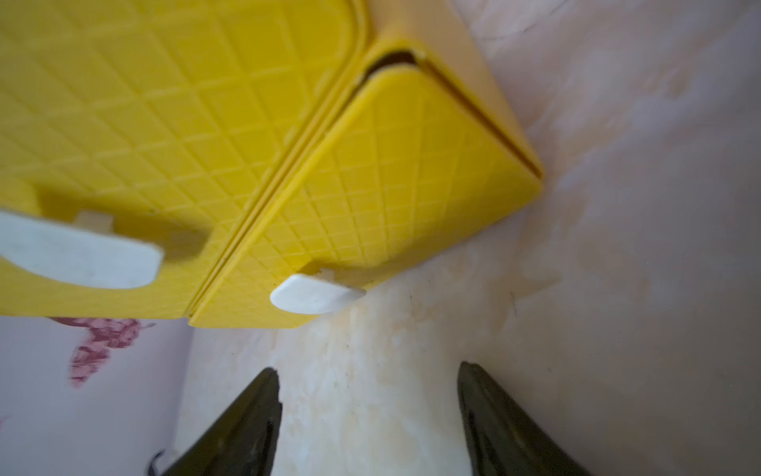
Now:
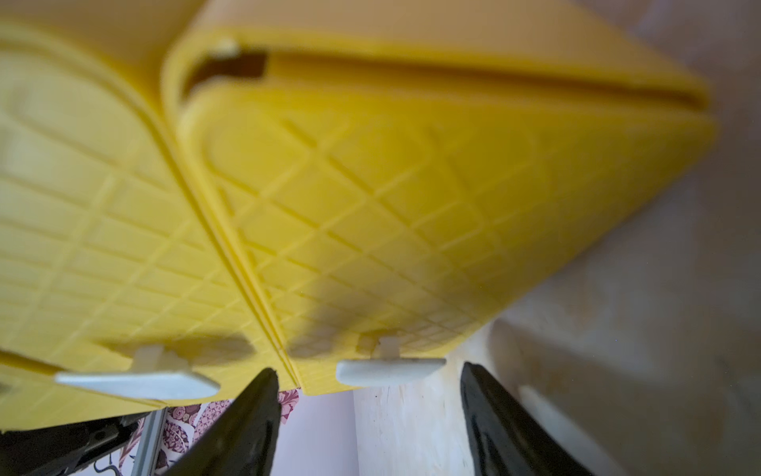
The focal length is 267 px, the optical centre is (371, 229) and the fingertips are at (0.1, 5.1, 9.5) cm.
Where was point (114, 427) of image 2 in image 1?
out of view
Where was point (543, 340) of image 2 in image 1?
[429, 288]
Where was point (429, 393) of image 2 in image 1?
[311, 338]
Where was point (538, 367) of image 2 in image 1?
[419, 306]
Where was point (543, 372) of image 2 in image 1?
[422, 309]
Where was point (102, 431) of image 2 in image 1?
out of view
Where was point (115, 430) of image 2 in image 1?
out of view
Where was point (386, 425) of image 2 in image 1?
[244, 366]
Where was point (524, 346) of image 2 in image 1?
[414, 293]
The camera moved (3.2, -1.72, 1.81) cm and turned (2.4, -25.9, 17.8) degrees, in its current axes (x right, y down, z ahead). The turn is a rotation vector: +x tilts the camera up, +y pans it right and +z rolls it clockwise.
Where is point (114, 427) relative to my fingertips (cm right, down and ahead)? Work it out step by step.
Match in image 1: out of view, so can't triangulate
Depth ≈ 19.8 cm
Right of the camera ≈ -19.0 cm
Down from the camera ≈ 13.8 cm
From the fingertips = (right, down, depth) − fingertips = (-19.0, 13.8, 19.8) − (0.1, 5.1, 9.5) = (-19.1, 8.7, 10.3) cm
Is that point where the fingertips would close? no
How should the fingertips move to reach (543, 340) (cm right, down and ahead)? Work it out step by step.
Match in image 1: (429, 288)
Lens distortion: small
Without the rotation = (429, 288) rotated by (-2.4, 25.9, -17.8) degrees = (604, 268)
Disparity in y = 268 − 340 = -72 px
Pixels from centre = 268 − 229 = 39 px
Depth = (focal length × move down − pixels from centre × move ahead) / disparity = (267 × (-1.72) − 39 × 1.81) / (-72) = (-459.24 − 70.59) / (-72) = -529.83 / (-72) = 7.4 cm
Right of the camera ≈ 4.8 cm
Down from the camera ≈ 2.9 cm
From the fingertips = (right, down, depth) − fingertips = (4.8, 2.9, 7.4) − (0.1, 5.1, 9.5) = (4.7, -2.2, -2.1) cm
Is that point where the fingertips would close? no
